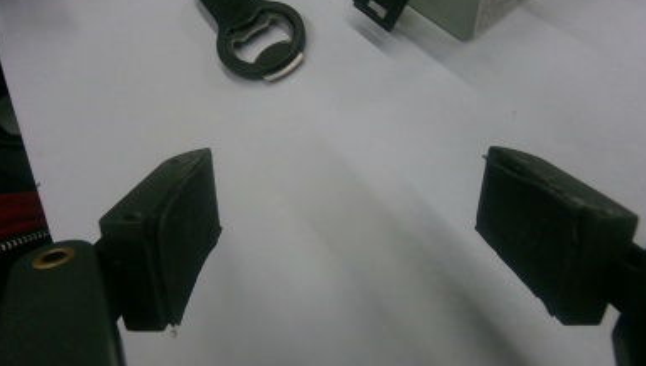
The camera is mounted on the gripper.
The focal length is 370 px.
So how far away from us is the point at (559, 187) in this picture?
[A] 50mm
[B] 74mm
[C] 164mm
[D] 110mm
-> [B]
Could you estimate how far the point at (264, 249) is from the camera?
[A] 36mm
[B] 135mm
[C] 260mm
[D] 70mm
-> [B]
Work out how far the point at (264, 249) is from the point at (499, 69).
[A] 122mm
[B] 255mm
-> [A]
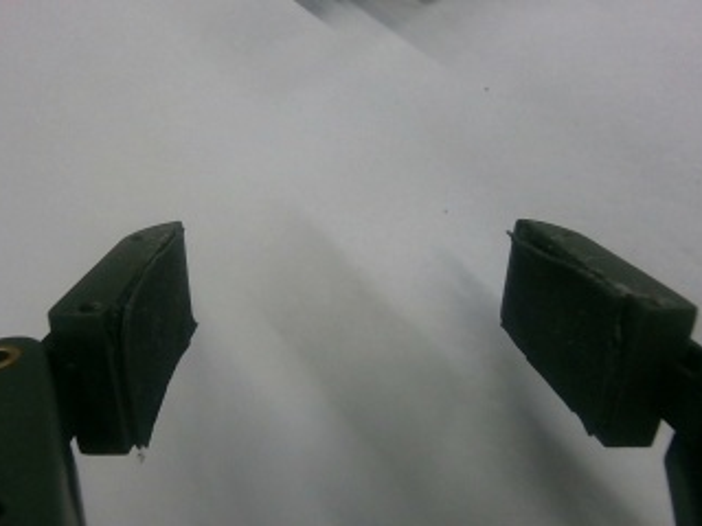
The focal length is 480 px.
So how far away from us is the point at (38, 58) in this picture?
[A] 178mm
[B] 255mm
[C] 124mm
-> [A]
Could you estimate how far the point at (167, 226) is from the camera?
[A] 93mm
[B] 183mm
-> [A]
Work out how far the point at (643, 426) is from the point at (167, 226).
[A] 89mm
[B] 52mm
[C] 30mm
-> [A]
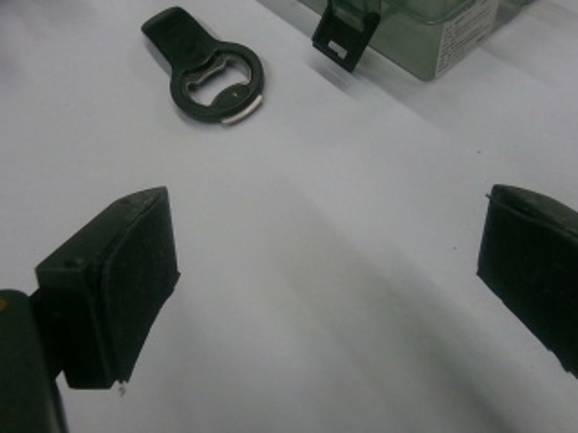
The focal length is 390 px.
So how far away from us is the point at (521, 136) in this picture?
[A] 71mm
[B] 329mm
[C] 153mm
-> [C]
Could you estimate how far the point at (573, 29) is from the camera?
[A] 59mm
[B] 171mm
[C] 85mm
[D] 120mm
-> [B]
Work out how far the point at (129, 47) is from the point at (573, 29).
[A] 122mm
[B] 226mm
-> [B]
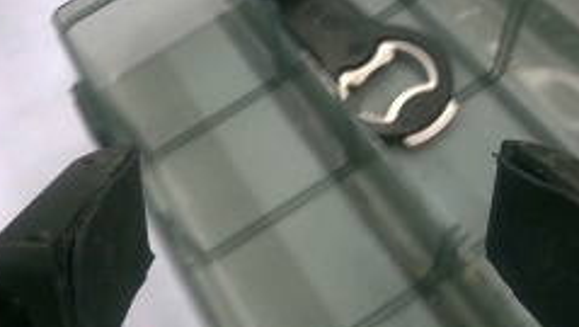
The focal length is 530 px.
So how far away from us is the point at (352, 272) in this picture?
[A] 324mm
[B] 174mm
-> [B]
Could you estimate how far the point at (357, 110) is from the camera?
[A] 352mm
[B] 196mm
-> [B]
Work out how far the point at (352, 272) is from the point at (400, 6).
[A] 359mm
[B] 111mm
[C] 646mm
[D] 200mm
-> [B]
